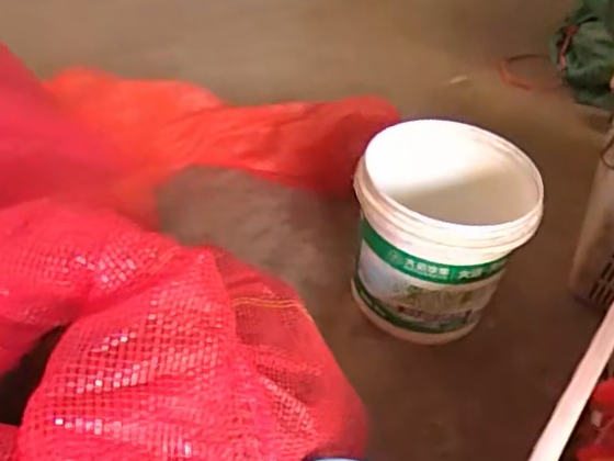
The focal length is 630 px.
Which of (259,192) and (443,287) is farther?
(259,192)

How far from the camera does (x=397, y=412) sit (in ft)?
2.977

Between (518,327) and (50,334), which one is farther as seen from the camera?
(518,327)

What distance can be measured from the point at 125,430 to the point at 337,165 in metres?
0.938

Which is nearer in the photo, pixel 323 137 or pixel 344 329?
pixel 344 329

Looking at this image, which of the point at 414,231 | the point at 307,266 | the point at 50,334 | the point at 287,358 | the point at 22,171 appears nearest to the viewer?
the point at 50,334

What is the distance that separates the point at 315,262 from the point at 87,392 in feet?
2.537

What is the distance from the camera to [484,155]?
0.977 metres

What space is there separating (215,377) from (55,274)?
0.128 meters

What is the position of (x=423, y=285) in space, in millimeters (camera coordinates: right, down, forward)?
(168, 80, 908)

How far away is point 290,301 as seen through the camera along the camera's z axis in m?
0.617

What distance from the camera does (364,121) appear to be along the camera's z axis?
1.167 m

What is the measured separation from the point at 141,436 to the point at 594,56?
5.454ft

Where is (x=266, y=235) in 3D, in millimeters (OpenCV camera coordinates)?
(-74, 9, 1164)

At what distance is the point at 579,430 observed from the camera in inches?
29.72

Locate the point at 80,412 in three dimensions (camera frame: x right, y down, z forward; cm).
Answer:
(-12.3, 9.8, 34.3)

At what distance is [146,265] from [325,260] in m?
0.691

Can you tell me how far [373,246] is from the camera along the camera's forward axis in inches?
35.86

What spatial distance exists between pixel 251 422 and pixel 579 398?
340 millimetres

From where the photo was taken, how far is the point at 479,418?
88.6 cm

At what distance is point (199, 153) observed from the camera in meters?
1.263

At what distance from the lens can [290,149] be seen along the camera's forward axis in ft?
4.211

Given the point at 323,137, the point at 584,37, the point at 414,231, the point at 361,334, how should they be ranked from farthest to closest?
1. the point at 584,37
2. the point at 323,137
3. the point at 361,334
4. the point at 414,231
